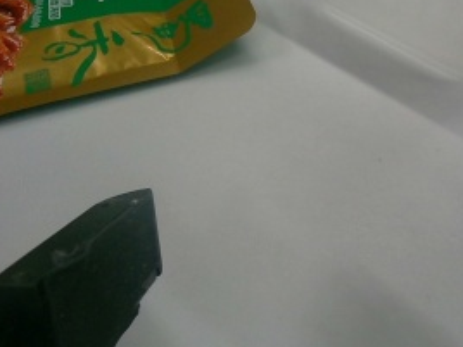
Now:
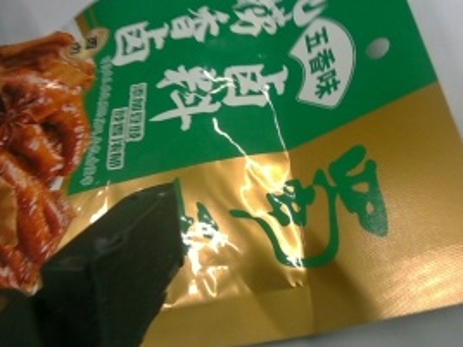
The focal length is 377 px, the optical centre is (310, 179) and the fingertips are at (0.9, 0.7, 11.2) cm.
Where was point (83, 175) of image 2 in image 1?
[32, 23]
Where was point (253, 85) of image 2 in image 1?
out of view
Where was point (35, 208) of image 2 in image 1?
out of view
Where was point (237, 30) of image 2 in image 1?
out of view
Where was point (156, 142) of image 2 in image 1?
[82, 7]
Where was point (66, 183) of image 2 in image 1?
[19, 28]
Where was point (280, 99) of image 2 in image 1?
out of view
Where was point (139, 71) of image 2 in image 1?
out of view
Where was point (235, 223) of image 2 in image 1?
[135, 38]
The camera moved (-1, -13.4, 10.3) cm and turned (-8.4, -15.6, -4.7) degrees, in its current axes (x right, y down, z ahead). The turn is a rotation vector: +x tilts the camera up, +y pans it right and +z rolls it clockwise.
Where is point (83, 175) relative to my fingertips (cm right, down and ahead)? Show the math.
Same point in image 1: (32, 23)
Lens distortion: small
Without the rotation = (32, 23) rotated by (8.4, 15.6, 4.7) degrees = (167, -35)
Parallax in y = -35 - 175 = -210 px
Pixels from centre = -35 - 179 = -214 px
Depth = (focal length * move down - pixels from centre * move ahead) / parallax = (377 * (-13.4) - (-214) * 10.3) / (-210) = (-5051.8 - (-2204.2)) / (-210) = -2847.6 / (-210) = 13.6 cm
Right of the camera = (x - centre x) * depth / focal length = (83 - 310) * 13.6 / 377 = -8.2 cm
Down from the camera = (y - centre y) * depth / focal length = (175 - 179) * 13.6 / 377 = -0.1 cm
From the fingertips = (right, down, depth) - fingertips = (-8.2, -0.1, 13.6) - (0.9, 0.7, 11.2) = (-9.1, -0.8, 2.4) cm
If I closed now, would that point be between the fingertips? no
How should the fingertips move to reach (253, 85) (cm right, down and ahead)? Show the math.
Same point in image 1: out of view, so can't triangulate
Depth: about 14.0 cm
Right of the camera = (x - centre x) * depth / focal length = (253 - 310) * 14.0 / 377 = -2.1 cm
Down from the camera = (y - centre y) * depth / focal length = (85 - 179) * 14.0 / 377 = -3.5 cm
From the fingertips = (right, down, depth) - fingertips = (-2.1, -3.5, 14.0) - (0.9, 0.7, 11.2) = (-3.0, -4.2, 2.8) cm
If I closed now, would that point be between the fingertips? no
